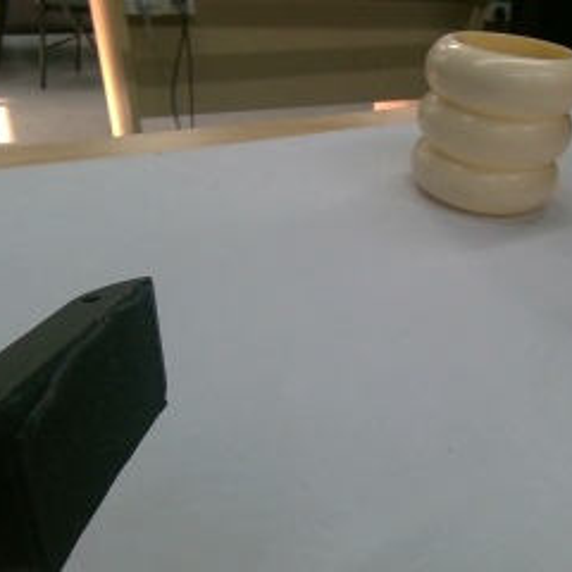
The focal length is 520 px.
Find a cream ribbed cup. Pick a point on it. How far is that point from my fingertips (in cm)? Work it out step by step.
Where the fingertips would meet: pixel (408, 295), depth: about 11.2 cm
Cream ribbed cup: pixel (501, 117), depth: about 30.9 cm
Ahead = object depth - fingertip depth = 30.9 - 11.2 = 19.7 cm
Right of the fingertips: about 7.3 cm
Down from the fingertips: about -10.3 cm
Straight-line distance = sqrt(ahead^2 + right^2 + down^2) = sqrt(19.7^2 + 7.3^2 + (-10.3)^2) = 23.4 cm
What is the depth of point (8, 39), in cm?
307.7
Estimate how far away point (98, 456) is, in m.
0.07
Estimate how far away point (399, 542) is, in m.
0.16
